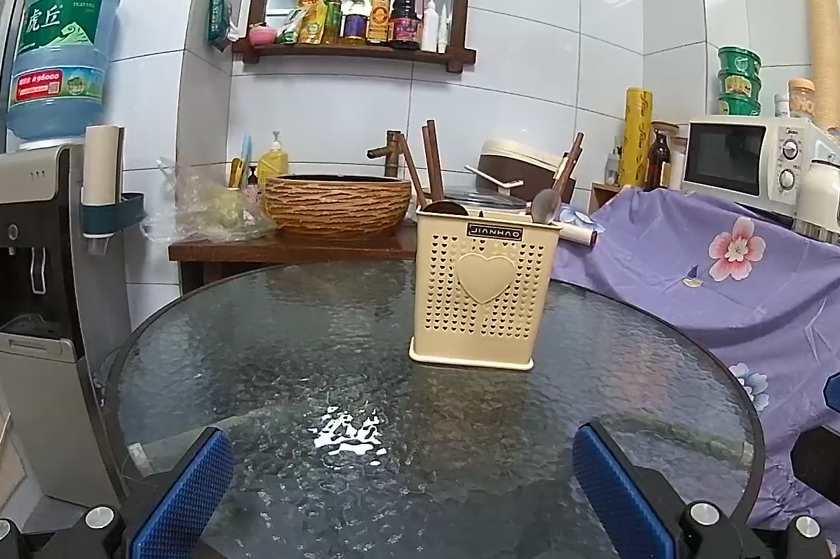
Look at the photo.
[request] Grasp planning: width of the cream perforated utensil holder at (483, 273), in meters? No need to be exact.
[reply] approximately 0.13 meters
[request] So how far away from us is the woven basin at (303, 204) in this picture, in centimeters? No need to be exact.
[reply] approximately 94 centimeters
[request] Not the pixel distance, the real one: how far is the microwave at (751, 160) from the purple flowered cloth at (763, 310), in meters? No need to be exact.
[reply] approximately 0.45 meters
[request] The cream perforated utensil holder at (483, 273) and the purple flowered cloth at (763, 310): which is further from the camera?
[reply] the purple flowered cloth
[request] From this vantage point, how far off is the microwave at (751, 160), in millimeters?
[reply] approximately 757 millimeters
